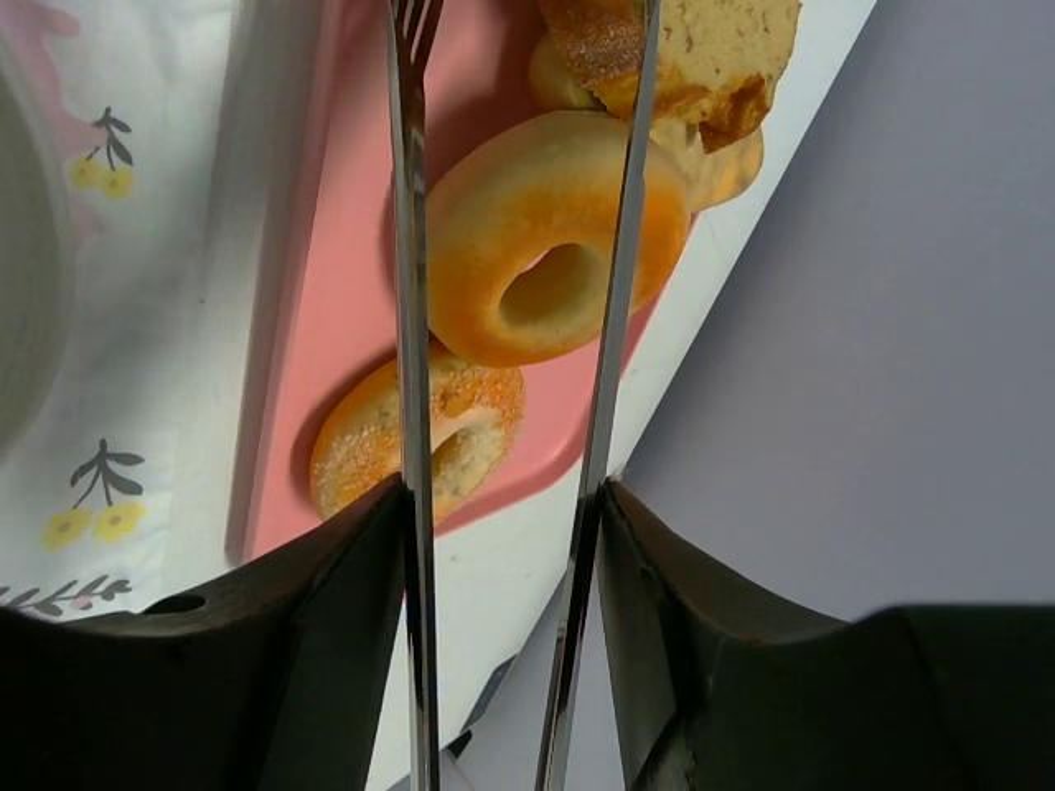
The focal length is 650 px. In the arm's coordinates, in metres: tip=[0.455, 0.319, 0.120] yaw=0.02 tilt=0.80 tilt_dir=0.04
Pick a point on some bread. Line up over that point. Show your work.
Bread: at (722, 48)
Where the gripper would land: (290, 297)
Error right in the image: about 0.130 m
Error up in the image: about 0.048 m
Image right, in the arm's axes = (cos(yaw), sin(yaw)) = (cos(0.02), sin(0.02)) = (1.000, 0.020)
Image up, in the arm's axes = (-sin(yaw), cos(yaw)) = (-0.020, 1.000)
Move = error right * image right + error up * image up = 0.130 * (1.000, 0.020) + 0.048 * (-0.020, 1.000) = (0.129, 0.051) m
New position = tip + move = (0.455, 0.319) + (0.129, 0.051) = (0.584, 0.370) m
Distance to move = sqrt(0.129^2 + 0.051^2) = 0.139 m
Lined up to begin with (within 0.02 m)? 0.139 >= 0.02, so no
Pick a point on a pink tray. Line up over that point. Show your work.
Pink tray: at (342, 322)
Where the gripper would land: (290, 297)
Error right in the image: about 0.017 m
Error up in the image: about -0.022 m
Image right, in the arm's axes = (cos(yaw), sin(yaw)) = (cos(0.02), sin(0.02)) = (1.000, 0.020)
Image up, in the arm's axes = (-sin(yaw), cos(yaw)) = (-0.020, 1.000)
Move = error right * image right + error up * image up = 0.017 * (1.000, 0.020) + (-0.022) * (-0.020, 1.000) = (0.017, -0.022) m
New position = tip + move = (0.455, 0.319) + (0.017, -0.022) = (0.472, 0.297) m
Distance to move = sqrt(0.017^2 + (-0.022)^2) = 0.028 m
Lined up to begin with (within 0.02 m)? 0.028 >= 0.02, so no
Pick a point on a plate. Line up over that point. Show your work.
Plate: at (35, 213)
Where the gripper would land: (290, 297)
Error right in the image: about -0.045 m
Error up in the image: about 0.055 m
Image right, in the arm's axes = (cos(yaw), sin(yaw)) = (cos(0.02), sin(0.02)) = (1.000, 0.020)
Image up, in the arm's axes = (-sin(yaw), cos(yaw)) = (-0.020, 1.000)
Move = error right * image right + error up * image up = -0.045 * (1.000, 0.020) + 0.055 * (-0.020, 1.000) = (-0.046, 0.054) m
New position = tip + move = (0.455, 0.319) + (-0.046, 0.054) = (0.409, 0.373) m
Distance to move = sqrt((-0.046)^2 + 0.054^2) = 0.071 m
Lined up to begin with (within 0.02 m)? 0.071 >= 0.02, so no
